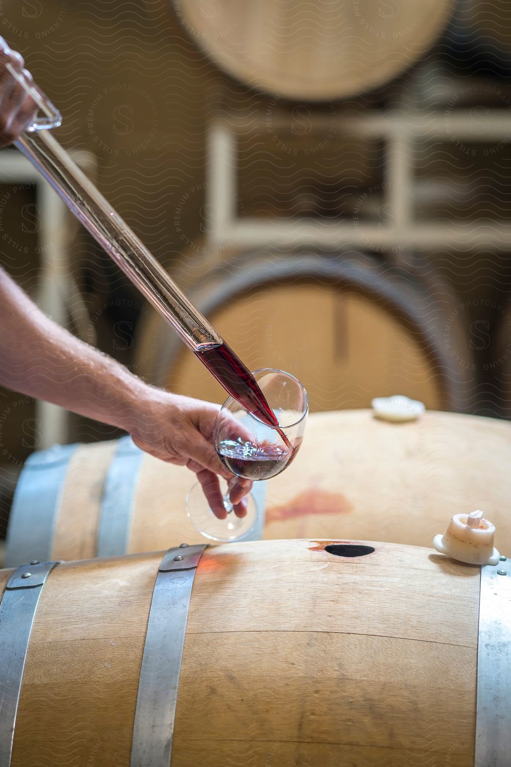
The camera depth at the wine glass is 1.12 m.
Seen from the camera, the oak wine barrel at pixel (323, 331) lies at a depth of 1.79 m.
Comparing the glass wine thief with the spot at pixel (317, 86), the nearer to the camera is the glass wine thief.
The picture puts the spot at pixel (209, 232) at a depth of 1.87 m.
The spot at pixel (61, 634) lies at roughly 1.07 m from the camera.
The distance from the glass wine thief at pixel (108, 222) to the wine glass at pixel (252, 451) is 0.29 m.
The distance of the oak wine barrel at pixel (323, 331) from the spot at pixel (263, 182) is about 0.31 m.
The spot at pixel (263, 182) has a depth from the camera of 1.89 m.
